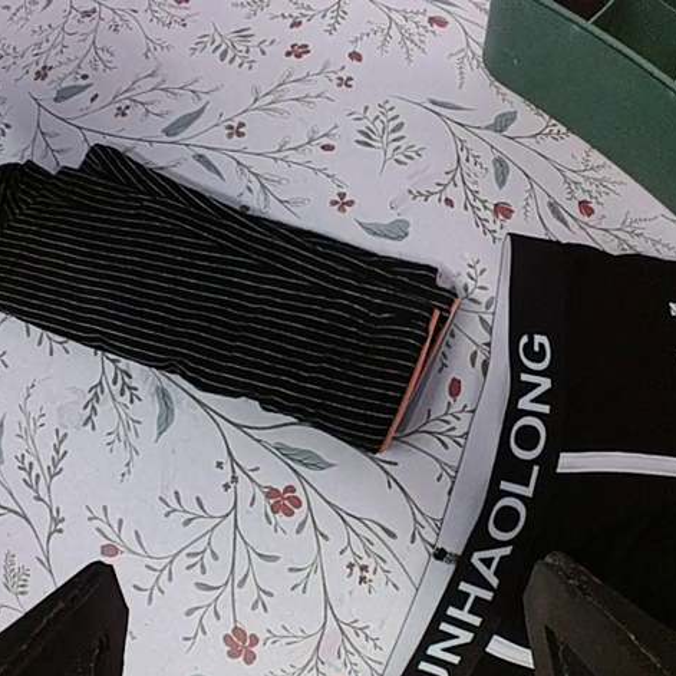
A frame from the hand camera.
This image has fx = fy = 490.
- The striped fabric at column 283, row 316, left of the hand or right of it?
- Left.
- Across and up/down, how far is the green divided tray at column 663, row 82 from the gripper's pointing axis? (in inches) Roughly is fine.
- 7 inches to the right, 5 inches up.
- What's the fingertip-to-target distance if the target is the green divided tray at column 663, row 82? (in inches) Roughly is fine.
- Approximately 10 inches.
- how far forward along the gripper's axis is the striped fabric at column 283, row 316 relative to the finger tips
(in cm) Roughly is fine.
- Approximately 14 centimetres.
